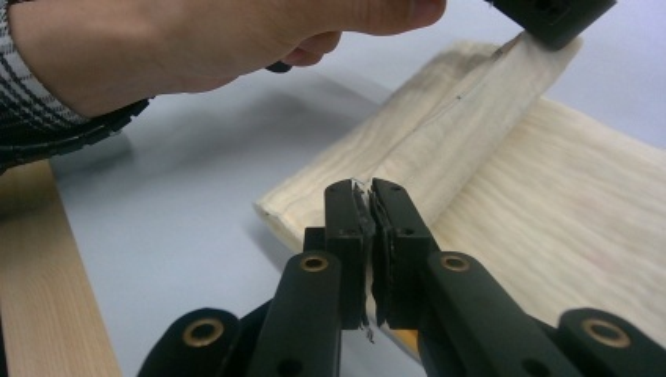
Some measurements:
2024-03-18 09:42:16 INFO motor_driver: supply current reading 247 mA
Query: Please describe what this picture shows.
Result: A black two-jawed gripper is positioned before a partly folded cream cloth on a pale surface, while a person's hand and patterned sleeve appear at the upper left.
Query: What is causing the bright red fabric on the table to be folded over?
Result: The fabric is cream, not red.
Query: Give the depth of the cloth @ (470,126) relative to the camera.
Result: approximately 13.9 cm
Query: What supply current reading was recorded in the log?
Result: 247 mA
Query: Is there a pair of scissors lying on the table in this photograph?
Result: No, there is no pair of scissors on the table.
